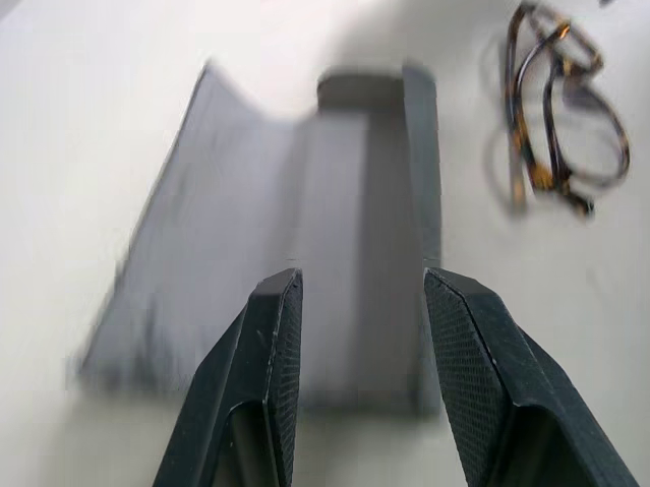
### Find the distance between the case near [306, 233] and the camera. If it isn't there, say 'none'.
approximately 167 mm

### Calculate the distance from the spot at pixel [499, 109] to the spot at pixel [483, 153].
approximately 28 mm

